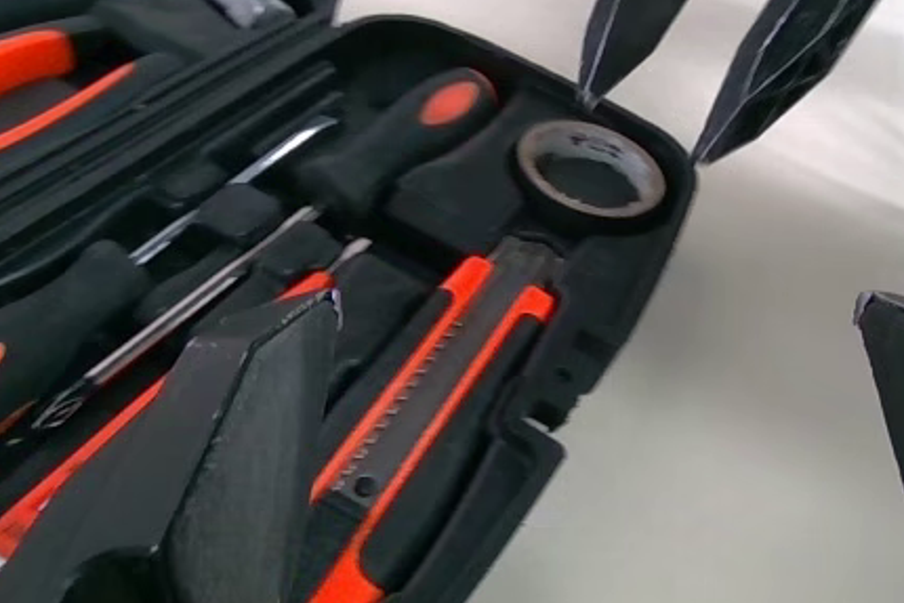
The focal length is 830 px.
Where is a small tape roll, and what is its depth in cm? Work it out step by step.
Position in the image: (547, 143)
Edge pixels: (523, 136), (656, 203)
Apparent span = √((656 − 523)² + (203 − 136)²) = 149 px
True span ≈ 4.7 cm
Depth = focal length × true span ÷ apparent span = 830 × 4.7 ÷ 149 = 26.2 cm
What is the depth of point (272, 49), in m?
0.27
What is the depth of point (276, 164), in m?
0.24
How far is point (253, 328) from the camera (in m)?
0.08
